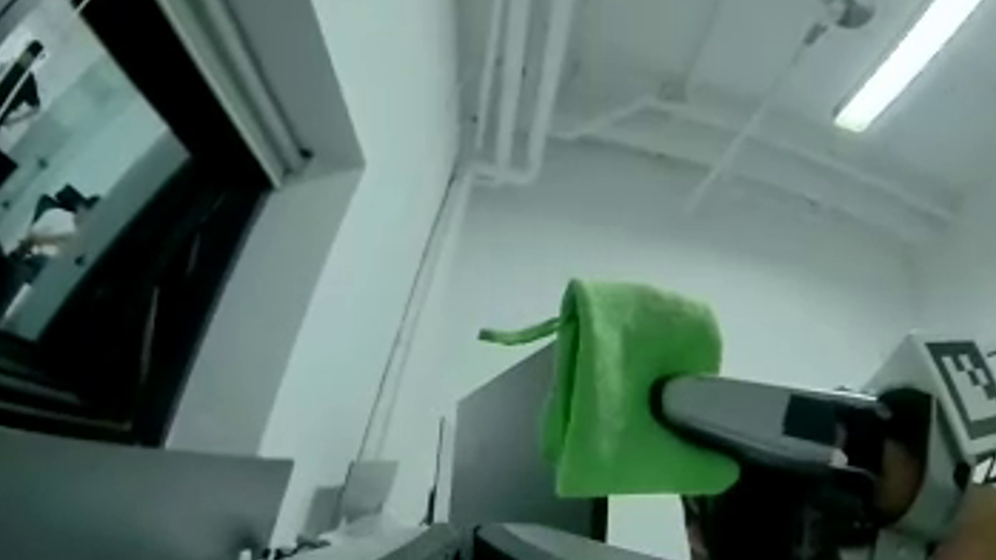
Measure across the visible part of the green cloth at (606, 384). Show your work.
Physical size ≈ 9.7 cm
Endpoints: (593, 284), (620, 491)
Size in the image = √((620 − 593)² + (491 − 284)²) = 209 px
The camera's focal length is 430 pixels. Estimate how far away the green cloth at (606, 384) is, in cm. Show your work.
Distance from the camera = focal length × physical size / size in the image = 430 × 9.7 / 209 = 20.0 cm
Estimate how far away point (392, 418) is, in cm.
201.9
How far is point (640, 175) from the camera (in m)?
2.848
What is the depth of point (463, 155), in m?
2.477
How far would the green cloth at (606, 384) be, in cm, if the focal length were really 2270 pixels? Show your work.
Distance from the camera = focal length × physical size / size in the image = 2270 × 9.7 / 209 = 105.4 cm
